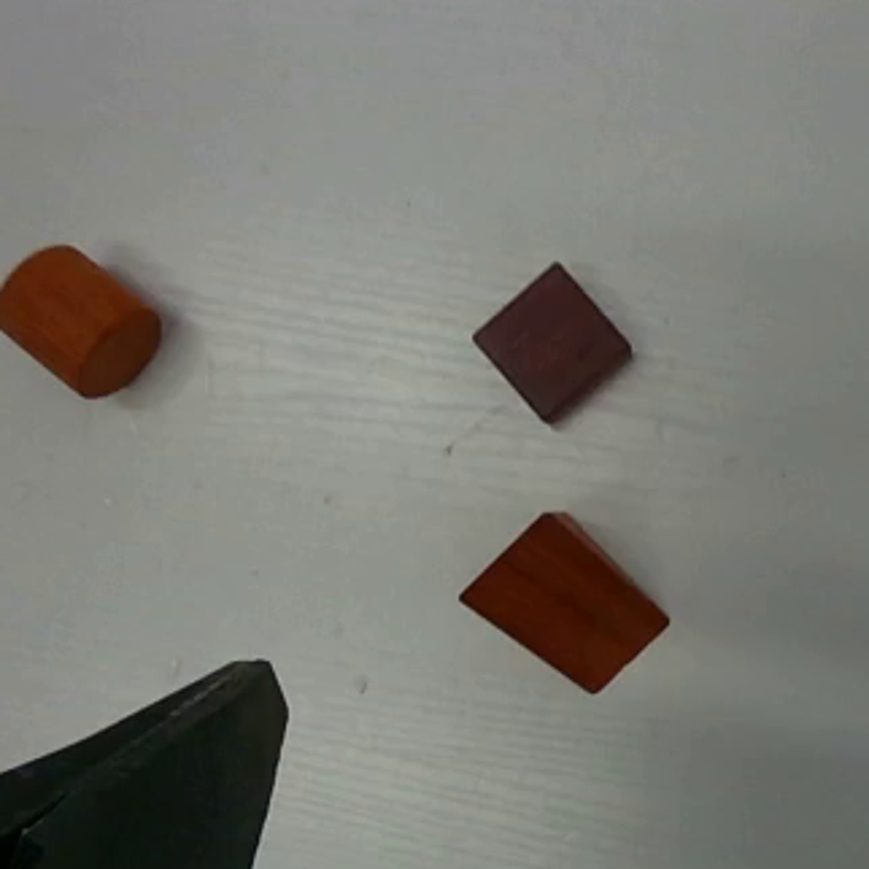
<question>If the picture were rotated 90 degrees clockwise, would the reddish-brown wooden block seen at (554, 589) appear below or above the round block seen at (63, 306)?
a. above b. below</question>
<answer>b.</answer>
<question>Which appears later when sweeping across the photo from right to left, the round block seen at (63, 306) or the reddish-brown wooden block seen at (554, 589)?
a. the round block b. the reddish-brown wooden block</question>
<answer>a.</answer>
